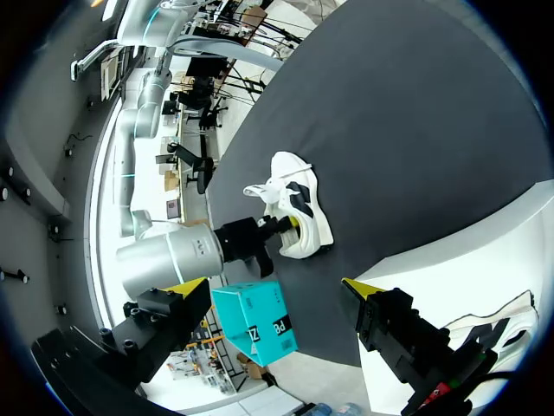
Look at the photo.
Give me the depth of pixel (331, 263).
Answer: ~42.2 centimetres.
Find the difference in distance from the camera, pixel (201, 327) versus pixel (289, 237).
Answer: ~187.5 centimetres.
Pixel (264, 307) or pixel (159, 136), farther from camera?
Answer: Pixel (159, 136).
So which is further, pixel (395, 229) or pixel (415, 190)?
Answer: Pixel (395, 229).
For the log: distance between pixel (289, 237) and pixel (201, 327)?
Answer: ~283.9 centimetres.
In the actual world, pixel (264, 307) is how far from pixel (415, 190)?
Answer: ~53.7 centimetres.
